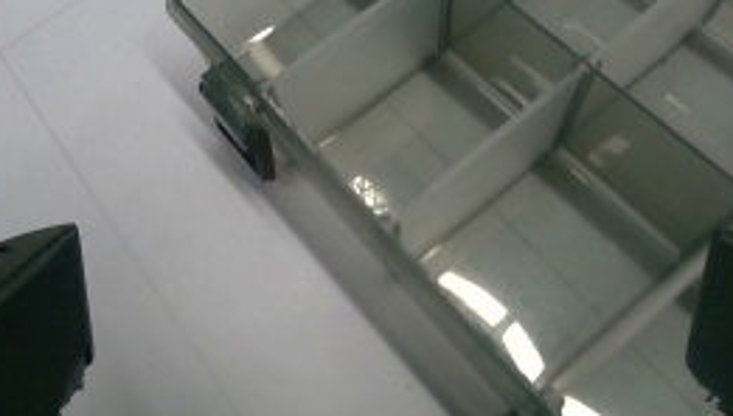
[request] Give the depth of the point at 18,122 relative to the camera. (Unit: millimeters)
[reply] Approx. 206 mm
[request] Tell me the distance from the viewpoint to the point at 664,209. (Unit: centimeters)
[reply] Approx. 16.5 cm
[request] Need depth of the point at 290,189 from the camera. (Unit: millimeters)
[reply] Approx. 188 mm
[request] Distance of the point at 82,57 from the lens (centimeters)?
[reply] Approx. 21.5 cm
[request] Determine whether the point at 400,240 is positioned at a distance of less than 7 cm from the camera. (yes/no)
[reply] No
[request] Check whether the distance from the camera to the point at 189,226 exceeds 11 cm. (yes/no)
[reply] Yes
